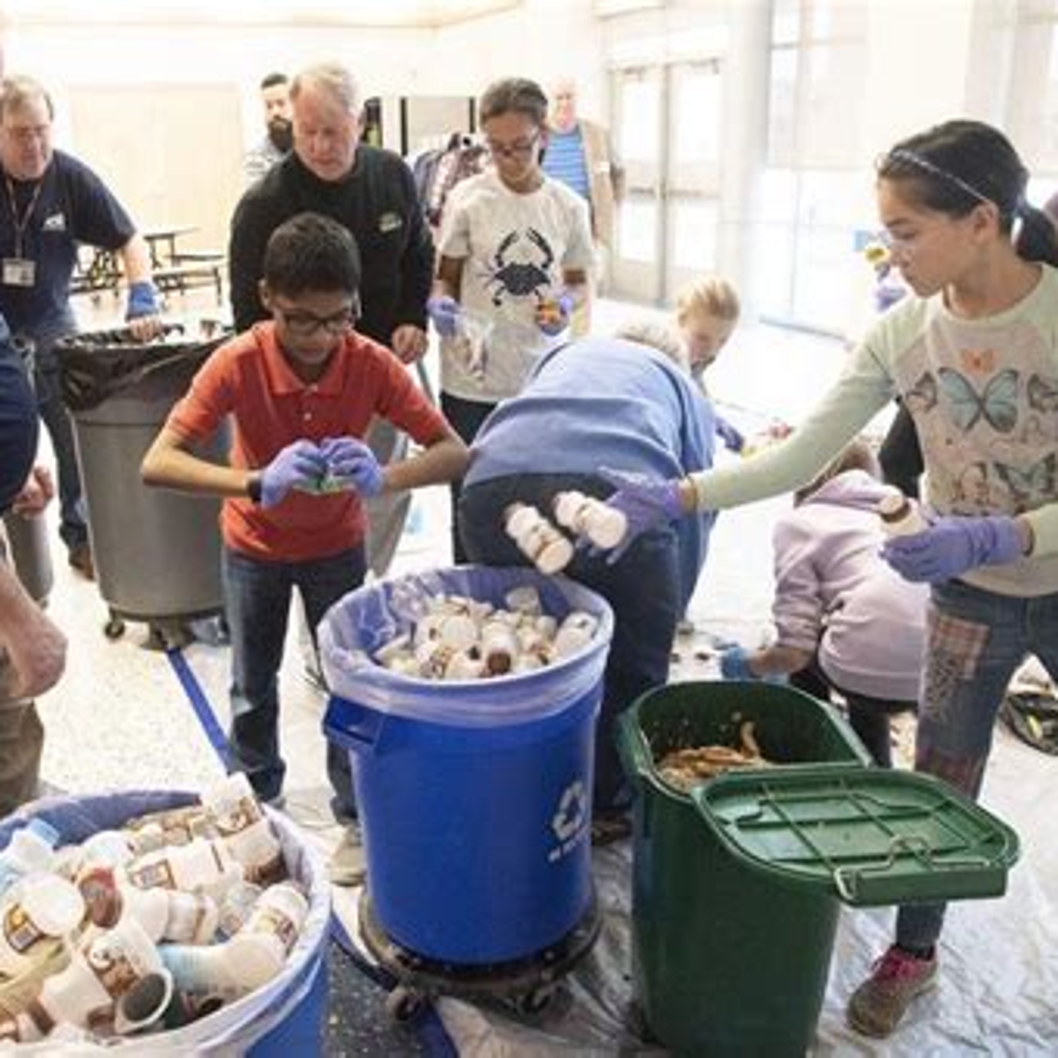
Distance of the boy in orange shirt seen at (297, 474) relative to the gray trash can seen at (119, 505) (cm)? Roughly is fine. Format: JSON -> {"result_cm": 135}
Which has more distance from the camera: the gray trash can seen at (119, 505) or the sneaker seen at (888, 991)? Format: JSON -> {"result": "gray trash can"}
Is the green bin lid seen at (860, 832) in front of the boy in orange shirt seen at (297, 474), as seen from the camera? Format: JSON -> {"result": true}
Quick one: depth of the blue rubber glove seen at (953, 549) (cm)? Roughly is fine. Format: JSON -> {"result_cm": 224}
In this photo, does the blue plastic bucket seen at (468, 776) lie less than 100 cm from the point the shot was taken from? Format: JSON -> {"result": false}
